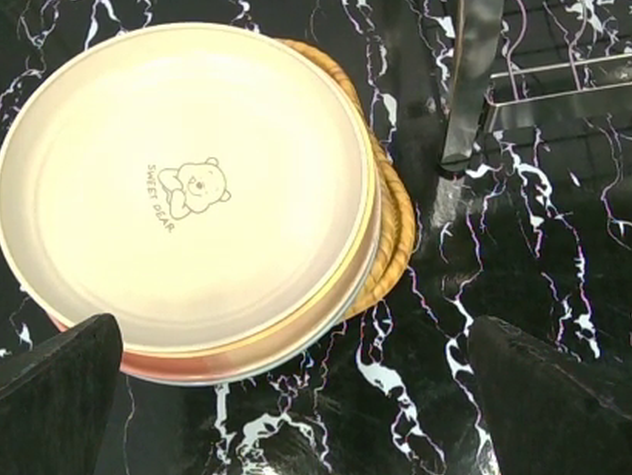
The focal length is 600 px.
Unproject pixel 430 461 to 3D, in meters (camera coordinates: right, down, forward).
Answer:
(0.067, 0.130, 0.345)

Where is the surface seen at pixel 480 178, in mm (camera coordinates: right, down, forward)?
(109, -39, 404)

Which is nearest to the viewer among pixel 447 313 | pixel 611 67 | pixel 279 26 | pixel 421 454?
pixel 421 454

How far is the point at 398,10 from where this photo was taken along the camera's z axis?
46.0 cm

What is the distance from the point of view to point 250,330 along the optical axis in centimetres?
29.1

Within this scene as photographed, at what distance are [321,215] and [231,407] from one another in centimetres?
13.7

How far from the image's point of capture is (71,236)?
1.053 ft

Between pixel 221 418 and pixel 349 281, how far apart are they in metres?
0.127

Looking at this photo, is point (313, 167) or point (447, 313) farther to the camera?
point (447, 313)

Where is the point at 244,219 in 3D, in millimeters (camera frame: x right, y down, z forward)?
(-40, -10, 332)

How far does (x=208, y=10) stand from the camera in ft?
1.582

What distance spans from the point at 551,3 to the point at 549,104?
151 mm

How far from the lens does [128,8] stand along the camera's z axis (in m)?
0.493

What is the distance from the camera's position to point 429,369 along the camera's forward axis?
1.193 feet

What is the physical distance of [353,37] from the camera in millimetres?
456

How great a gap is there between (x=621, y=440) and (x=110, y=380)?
4.27 inches

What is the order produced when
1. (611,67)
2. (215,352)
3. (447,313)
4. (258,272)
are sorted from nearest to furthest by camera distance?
(215,352) → (258,272) → (447,313) → (611,67)

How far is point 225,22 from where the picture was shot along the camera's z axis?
0.475 metres

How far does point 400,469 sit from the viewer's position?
1.133ft

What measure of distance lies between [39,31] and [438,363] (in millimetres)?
413

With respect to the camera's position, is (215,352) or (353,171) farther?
(353,171)

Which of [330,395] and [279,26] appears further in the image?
[279,26]

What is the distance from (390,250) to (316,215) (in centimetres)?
5.9
